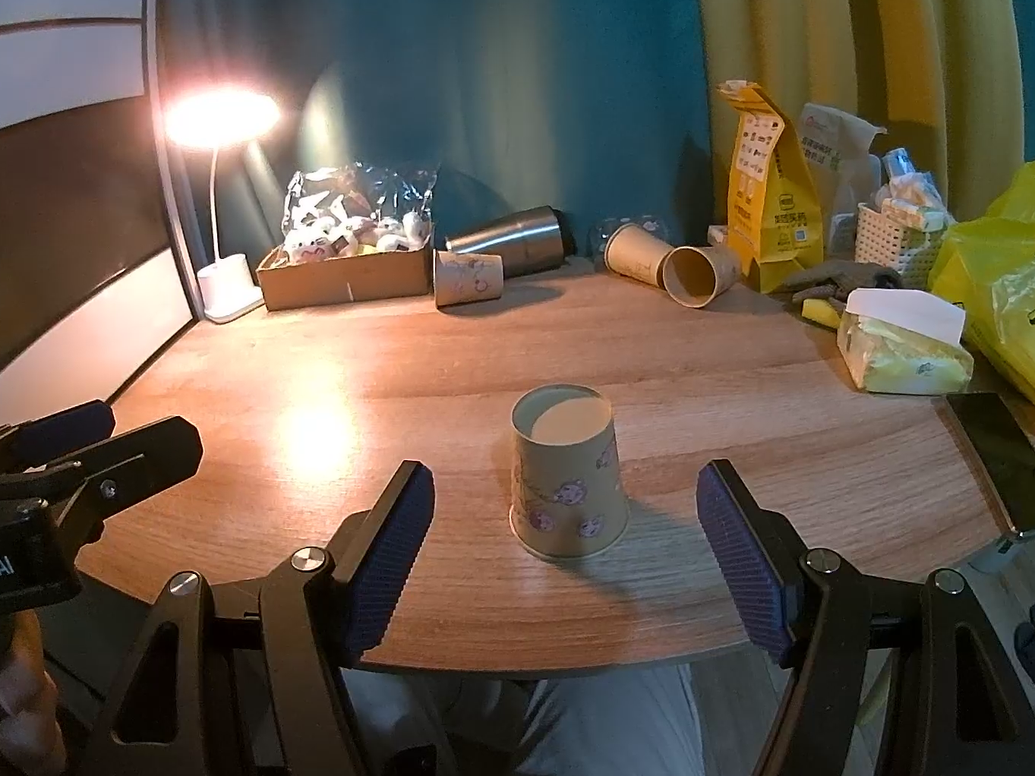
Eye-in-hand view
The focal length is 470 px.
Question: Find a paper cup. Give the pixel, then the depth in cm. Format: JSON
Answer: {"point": [569, 476], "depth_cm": 22.7}

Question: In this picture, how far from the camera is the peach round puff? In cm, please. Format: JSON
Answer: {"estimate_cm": null}

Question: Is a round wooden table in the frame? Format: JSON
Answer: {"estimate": true}

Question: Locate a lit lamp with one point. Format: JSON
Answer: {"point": [223, 115]}

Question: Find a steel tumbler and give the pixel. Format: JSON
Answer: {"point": [512, 237]}

